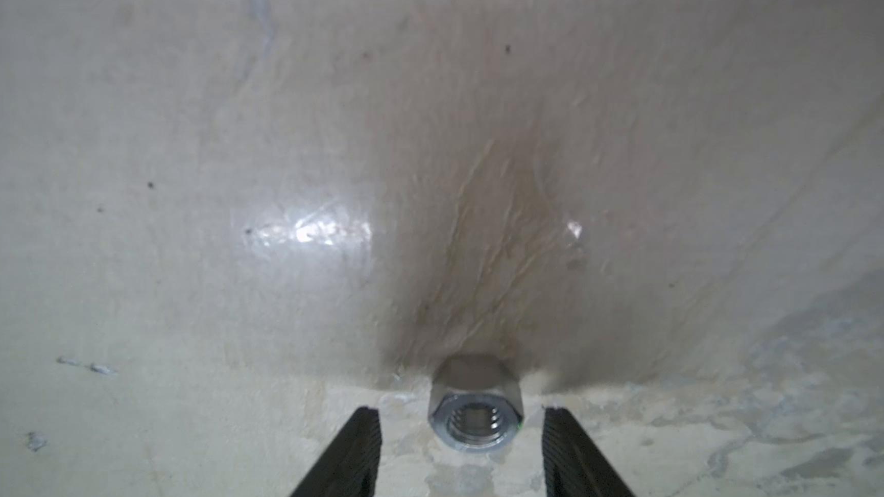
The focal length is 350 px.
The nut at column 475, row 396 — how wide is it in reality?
26 mm
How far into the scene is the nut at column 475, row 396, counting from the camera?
91 mm
